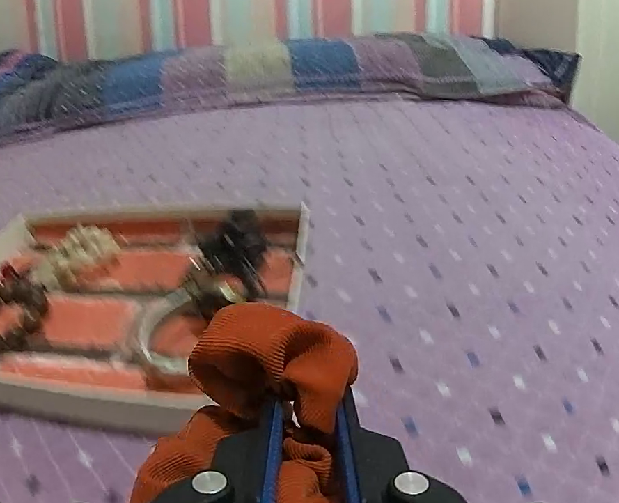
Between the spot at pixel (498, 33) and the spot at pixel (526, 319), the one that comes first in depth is the spot at pixel (526, 319).
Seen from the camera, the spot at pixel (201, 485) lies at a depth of 0.069m.
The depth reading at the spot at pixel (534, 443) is 0.195m.
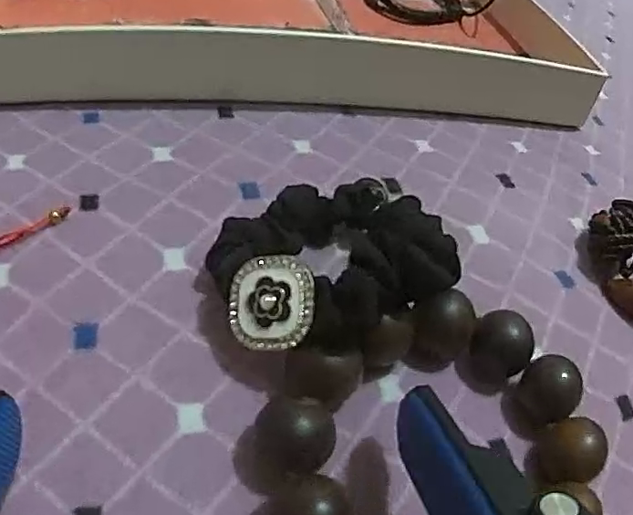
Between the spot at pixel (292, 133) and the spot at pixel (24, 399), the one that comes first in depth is the spot at pixel (24, 399).
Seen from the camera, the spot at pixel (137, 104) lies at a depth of 0.205m.
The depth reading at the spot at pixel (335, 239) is 0.173m.
